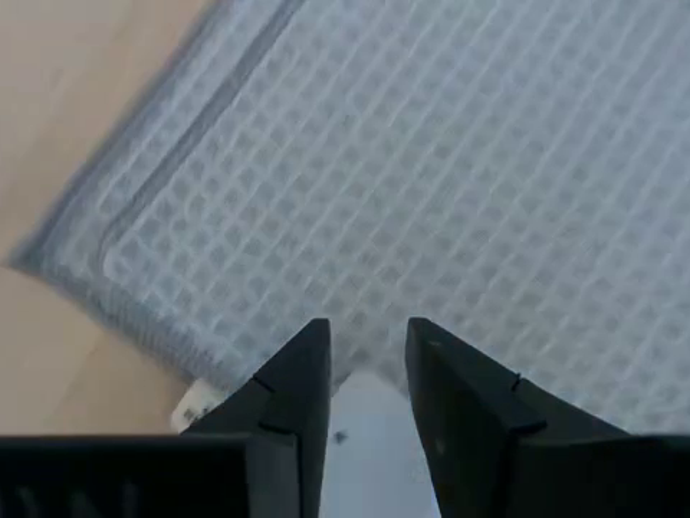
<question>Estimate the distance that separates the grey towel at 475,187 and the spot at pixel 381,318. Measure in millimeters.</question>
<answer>46 mm</answer>
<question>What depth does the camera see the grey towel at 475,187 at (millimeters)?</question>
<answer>136 mm</answer>
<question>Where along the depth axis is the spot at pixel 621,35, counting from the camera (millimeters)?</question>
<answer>144 mm</answer>
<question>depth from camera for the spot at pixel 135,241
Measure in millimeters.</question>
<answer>130 mm</answer>
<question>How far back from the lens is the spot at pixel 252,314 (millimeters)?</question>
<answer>129 mm</answer>
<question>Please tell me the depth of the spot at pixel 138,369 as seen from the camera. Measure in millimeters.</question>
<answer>125 mm</answer>
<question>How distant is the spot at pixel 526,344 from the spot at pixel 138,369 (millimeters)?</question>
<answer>107 mm</answer>
